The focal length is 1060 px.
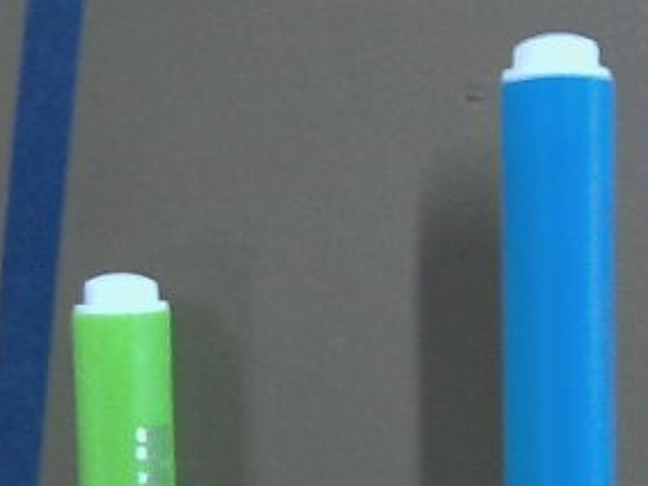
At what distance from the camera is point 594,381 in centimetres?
13.5

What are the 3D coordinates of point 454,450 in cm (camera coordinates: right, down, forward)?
(2.3, 3.6, 18.1)

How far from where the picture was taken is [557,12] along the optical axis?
17.9cm

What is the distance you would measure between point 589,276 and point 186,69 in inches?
3.44

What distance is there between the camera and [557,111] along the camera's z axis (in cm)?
13.3

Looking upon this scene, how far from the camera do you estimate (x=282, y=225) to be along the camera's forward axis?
18.7 centimetres

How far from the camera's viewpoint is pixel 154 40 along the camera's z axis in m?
0.19

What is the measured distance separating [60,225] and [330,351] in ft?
0.17

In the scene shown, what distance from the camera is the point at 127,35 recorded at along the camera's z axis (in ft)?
0.63

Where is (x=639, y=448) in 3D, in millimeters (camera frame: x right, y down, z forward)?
(54, 35, 176)

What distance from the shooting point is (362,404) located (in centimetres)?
18.4

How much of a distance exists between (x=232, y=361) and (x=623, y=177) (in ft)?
0.25

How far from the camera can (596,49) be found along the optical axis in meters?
0.18

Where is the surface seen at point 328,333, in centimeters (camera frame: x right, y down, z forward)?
(0.1, 1.6, 18.5)

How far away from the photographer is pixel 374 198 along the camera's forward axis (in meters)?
0.18

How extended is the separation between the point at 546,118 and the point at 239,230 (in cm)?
7.1
